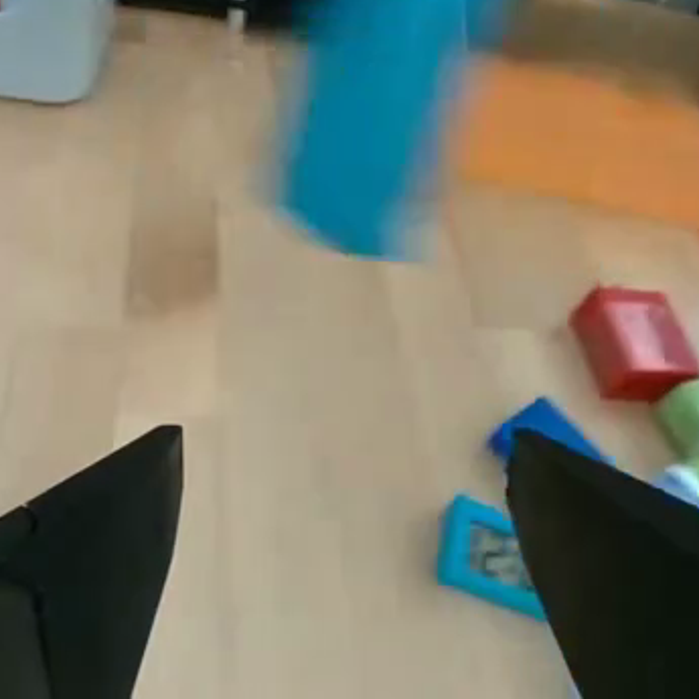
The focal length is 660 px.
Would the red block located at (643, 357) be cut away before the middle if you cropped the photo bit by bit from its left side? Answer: no
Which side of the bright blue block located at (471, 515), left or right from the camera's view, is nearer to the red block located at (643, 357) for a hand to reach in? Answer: right
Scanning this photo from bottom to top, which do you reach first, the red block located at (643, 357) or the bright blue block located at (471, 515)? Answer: the bright blue block
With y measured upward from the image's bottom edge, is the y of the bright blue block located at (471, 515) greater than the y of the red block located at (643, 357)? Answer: no
